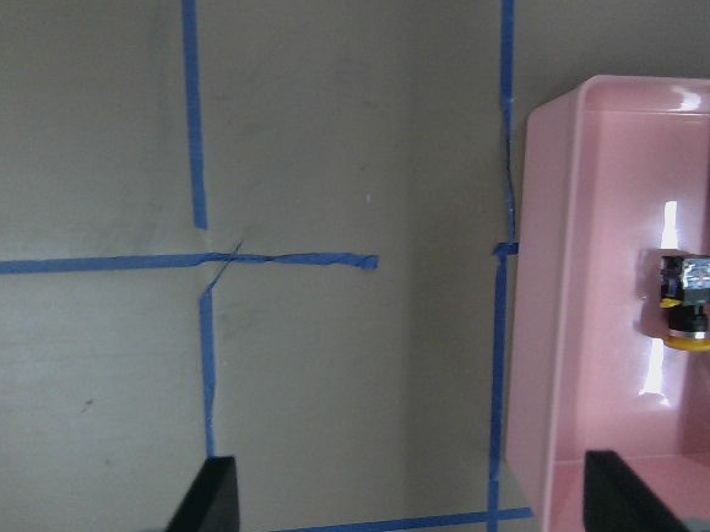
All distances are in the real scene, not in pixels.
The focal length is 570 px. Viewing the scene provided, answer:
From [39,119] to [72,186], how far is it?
2.06 inches

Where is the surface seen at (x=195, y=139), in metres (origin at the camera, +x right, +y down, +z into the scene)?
(-0.119, -0.095, 0.427)

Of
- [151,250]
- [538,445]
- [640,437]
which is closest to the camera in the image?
[538,445]

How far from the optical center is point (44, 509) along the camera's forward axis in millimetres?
465

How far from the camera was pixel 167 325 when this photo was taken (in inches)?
17.66

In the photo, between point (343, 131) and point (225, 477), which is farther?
point (343, 131)

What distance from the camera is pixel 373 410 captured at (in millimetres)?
477

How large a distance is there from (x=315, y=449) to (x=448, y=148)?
0.882ft

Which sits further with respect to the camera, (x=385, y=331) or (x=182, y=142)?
(x=385, y=331)

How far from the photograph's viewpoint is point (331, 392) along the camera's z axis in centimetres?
47.1

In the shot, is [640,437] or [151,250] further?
[640,437]

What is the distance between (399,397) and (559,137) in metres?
0.241

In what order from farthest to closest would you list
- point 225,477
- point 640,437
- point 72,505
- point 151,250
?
1. point 640,437
2. point 72,505
3. point 151,250
4. point 225,477

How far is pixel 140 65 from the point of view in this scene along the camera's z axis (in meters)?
0.414

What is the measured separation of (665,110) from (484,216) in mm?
169

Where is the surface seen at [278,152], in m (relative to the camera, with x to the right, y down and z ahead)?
(-0.058, -0.086, 0.435)

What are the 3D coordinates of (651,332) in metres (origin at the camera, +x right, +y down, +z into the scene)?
(0.256, 0.058, 0.488)

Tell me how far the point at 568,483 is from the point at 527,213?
0.226m

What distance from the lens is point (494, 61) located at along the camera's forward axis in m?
0.439

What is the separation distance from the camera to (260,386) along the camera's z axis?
464 mm

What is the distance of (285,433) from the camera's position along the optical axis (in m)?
0.473

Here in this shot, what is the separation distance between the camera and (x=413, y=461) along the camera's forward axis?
19.23 inches

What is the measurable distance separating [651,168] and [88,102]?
0.442 metres
